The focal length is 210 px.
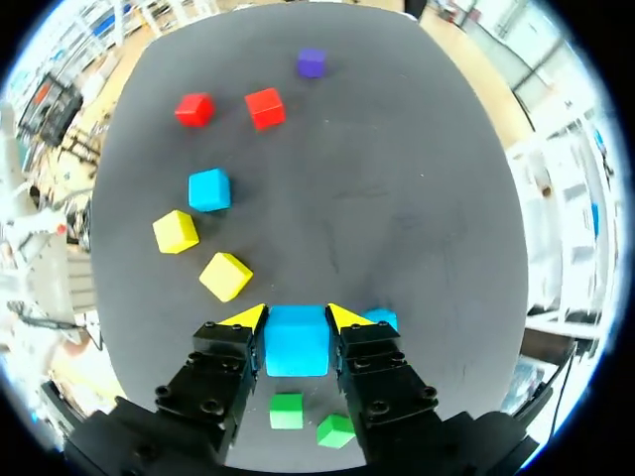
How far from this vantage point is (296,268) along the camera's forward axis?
0.186 metres

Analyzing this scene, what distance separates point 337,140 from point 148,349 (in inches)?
12.88

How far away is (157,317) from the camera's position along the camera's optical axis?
17.5 centimetres

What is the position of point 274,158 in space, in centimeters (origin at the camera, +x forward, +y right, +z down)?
(19.9, -2.9, -7.3)

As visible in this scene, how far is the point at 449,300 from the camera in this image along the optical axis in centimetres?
18.3

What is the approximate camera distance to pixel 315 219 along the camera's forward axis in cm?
19.2

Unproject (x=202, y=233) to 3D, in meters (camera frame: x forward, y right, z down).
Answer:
(0.188, -0.098, 0.003)

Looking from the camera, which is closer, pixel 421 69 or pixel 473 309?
pixel 473 309

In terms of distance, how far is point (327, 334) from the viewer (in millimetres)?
87

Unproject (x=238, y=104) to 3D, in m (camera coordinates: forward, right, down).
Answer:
(0.208, -0.077, -0.150)

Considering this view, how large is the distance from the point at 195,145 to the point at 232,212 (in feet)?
0.317

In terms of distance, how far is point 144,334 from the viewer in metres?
0.172

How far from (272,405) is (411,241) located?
21.4cm

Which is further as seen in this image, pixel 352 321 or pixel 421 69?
pixel 421 69

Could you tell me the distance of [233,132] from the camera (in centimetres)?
20.3

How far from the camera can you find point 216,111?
207 millimetres

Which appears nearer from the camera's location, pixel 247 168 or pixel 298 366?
pixel 298 366

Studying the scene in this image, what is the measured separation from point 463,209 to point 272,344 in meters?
0.246

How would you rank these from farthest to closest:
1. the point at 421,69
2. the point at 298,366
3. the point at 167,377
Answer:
the point at 421,69, the point at 167,377, the point at 298,366

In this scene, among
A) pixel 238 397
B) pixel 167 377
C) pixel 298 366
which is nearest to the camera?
pixel 238 397

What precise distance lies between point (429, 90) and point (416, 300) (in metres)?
0.292

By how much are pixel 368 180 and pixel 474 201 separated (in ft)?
0.498

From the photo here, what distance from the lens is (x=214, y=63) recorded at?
0.720 feet
